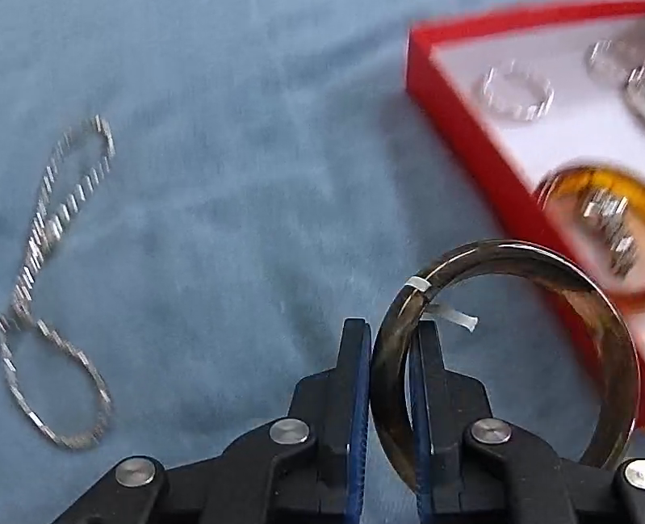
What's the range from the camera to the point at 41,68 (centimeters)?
Around 26.3 cm.
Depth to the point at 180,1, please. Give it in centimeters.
29.4 cm or so.
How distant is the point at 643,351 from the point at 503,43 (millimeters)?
Just about 187 mm.
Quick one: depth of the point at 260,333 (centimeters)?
Roughly 17.2 cm.
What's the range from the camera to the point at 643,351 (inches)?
About 5.1 in from the camera.
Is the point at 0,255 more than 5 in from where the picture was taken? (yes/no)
Yes.
